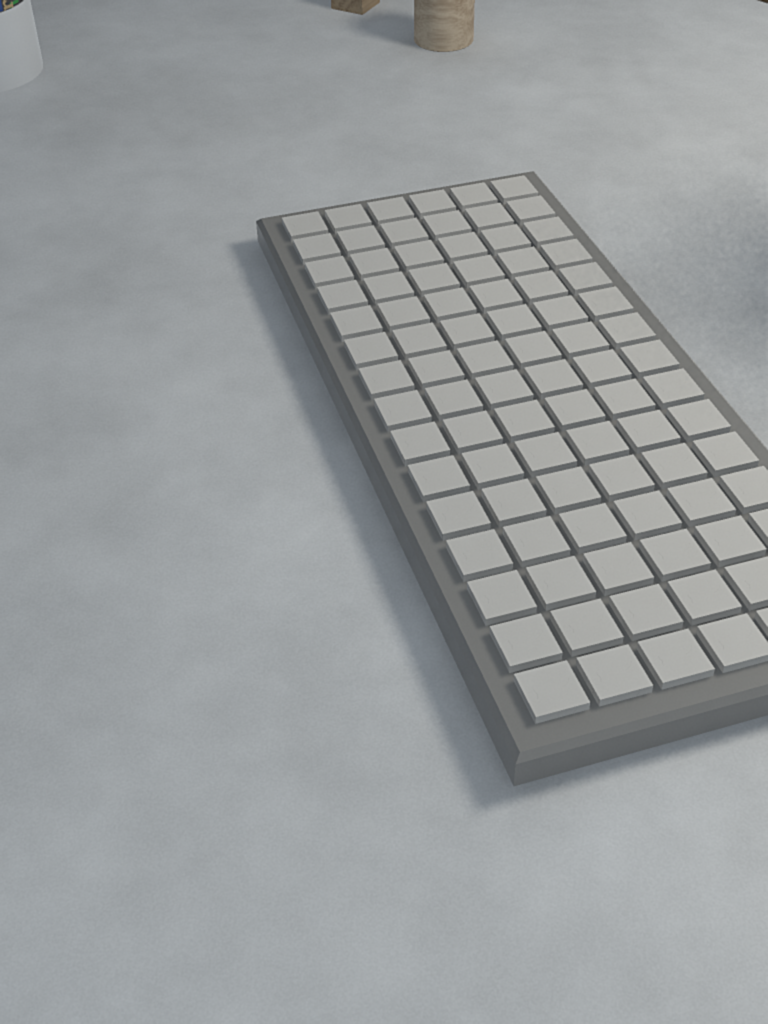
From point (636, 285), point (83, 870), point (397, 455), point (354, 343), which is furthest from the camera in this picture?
point (636, 285)

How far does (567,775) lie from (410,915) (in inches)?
2.40

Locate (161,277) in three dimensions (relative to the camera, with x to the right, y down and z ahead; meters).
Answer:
(-0.094, -0.100, 0.548)

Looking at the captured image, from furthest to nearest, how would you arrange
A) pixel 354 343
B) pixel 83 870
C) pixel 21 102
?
pixel 21 102 → pixel 354 343 → pixel 83 870

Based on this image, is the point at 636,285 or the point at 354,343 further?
the point at 636,285

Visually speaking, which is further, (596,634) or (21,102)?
(21,102)

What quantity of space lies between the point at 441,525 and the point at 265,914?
13.5 cm

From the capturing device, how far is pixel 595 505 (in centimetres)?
41.2

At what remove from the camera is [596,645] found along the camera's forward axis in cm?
37.0

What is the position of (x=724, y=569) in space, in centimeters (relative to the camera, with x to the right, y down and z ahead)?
(10.3, 1.7, 39.1)

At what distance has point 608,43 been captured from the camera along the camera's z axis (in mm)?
716

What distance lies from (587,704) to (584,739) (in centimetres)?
1.0

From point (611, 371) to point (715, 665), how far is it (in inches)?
5.38

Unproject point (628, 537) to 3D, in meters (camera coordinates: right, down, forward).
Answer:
(0.077, 0.008, 0.406)

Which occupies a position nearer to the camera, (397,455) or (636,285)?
(397,455)

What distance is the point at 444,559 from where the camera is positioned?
0.400 metres

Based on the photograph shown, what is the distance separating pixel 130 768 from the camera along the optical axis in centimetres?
36.1

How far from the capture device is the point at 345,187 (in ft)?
1.975

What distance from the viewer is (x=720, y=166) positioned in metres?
0.610

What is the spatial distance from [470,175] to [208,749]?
13.54 inches

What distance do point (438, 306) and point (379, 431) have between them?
0.076 meters

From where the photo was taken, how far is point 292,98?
67.2cm

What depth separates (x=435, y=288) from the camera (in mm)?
507
